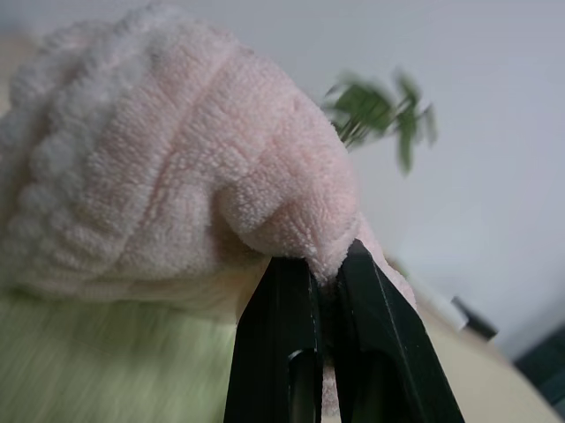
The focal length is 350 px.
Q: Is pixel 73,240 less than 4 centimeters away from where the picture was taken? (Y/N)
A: N
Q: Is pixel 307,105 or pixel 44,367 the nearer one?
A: pixel 307,105
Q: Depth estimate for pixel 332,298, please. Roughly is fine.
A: ~7 centimeters
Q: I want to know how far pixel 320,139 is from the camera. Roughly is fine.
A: ~7 centimeters
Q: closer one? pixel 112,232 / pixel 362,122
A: pixel 112,232
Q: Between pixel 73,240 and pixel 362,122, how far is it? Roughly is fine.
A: ~46 centimeters
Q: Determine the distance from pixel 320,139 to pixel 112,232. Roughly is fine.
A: ~4 centimeters
